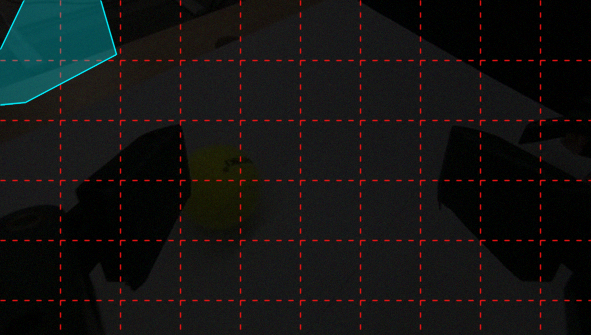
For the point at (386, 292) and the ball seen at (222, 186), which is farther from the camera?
The point at (386, 292).
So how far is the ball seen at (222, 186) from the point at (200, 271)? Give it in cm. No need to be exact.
7 cm.
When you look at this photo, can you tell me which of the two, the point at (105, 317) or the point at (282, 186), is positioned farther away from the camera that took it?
The point at (282, 186).
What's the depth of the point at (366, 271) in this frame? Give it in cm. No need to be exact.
25 cm.
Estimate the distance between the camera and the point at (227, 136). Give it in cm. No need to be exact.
31 cm.
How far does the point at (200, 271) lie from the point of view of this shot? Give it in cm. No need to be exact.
23 cm.
